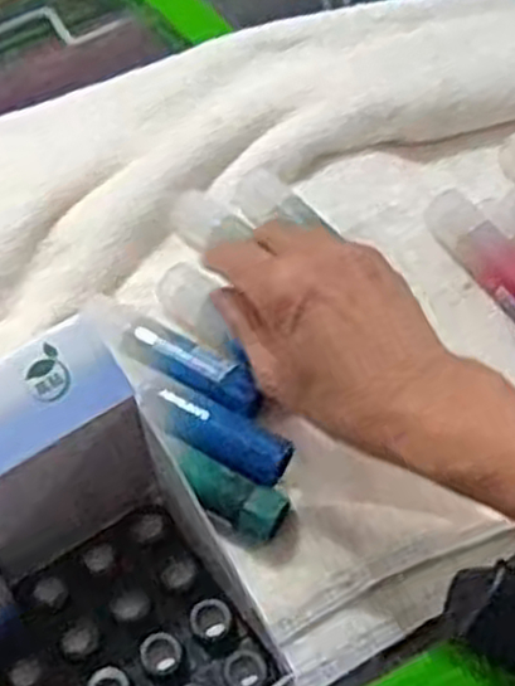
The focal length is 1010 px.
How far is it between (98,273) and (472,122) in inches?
8.91

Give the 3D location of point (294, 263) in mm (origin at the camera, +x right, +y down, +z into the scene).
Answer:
(13, -29, 373)

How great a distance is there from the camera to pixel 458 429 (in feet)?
1.181

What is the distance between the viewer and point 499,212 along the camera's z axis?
20.72 inches

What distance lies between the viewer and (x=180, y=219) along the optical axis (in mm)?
526

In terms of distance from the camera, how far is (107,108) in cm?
58.5

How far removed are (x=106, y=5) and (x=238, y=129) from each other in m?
0.278

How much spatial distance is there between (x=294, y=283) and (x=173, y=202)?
17.9 centimetres

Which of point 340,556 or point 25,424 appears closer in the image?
point 25,424

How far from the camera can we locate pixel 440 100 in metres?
0.563

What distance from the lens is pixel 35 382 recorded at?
14.18 inches

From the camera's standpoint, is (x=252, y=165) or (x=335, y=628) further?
(x=252, y=165)

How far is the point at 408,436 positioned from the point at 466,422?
2.1 cm

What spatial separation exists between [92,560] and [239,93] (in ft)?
0.926

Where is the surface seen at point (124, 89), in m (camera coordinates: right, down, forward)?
(-0.080, -0.151, 0.598)

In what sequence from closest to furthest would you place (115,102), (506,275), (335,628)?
(335,628), (506,275), (115,102)

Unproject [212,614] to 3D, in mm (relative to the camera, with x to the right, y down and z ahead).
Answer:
(-19, 114, 418)

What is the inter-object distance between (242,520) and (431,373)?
11.1cm

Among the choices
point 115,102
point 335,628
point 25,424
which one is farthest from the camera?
point 115,102

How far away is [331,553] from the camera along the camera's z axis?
439 millimetres

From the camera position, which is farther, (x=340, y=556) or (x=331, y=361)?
(x=340, y=556)

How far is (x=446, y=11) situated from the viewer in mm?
610

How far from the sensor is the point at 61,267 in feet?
1.647
